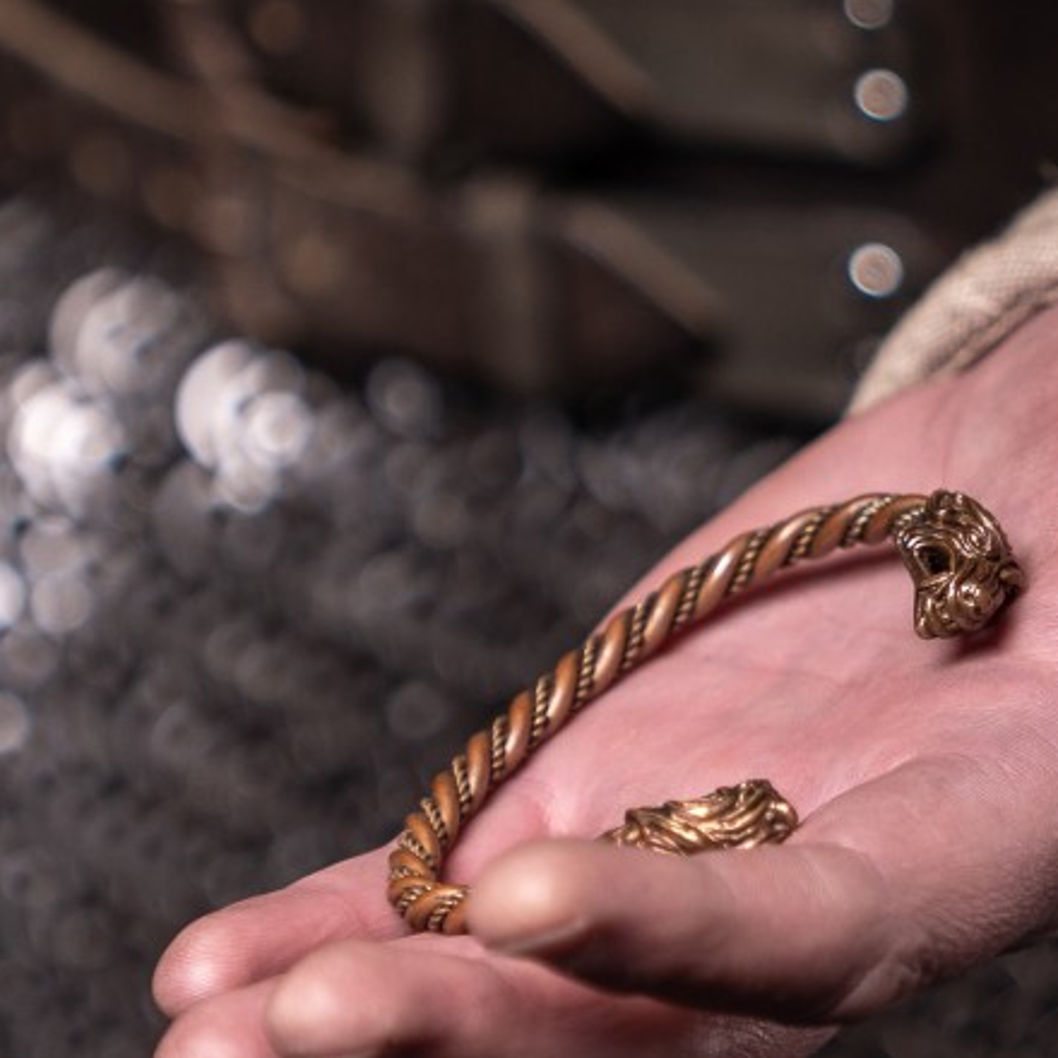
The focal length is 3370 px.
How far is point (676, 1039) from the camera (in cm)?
26.9
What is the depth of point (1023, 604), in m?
0.29
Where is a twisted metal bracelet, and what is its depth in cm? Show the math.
Location: (643, 628)
Edge pixels: (388, 888), (984, 508)
Span in the image = √((984 - 388)² + (888 - 508)²) = 707 px
Actual span ≈ 6.3 cm
Distance = focal length · actual span / span in the image = 3370 · 6.3 / 707 = 30.0 cm
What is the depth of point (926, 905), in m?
0.26
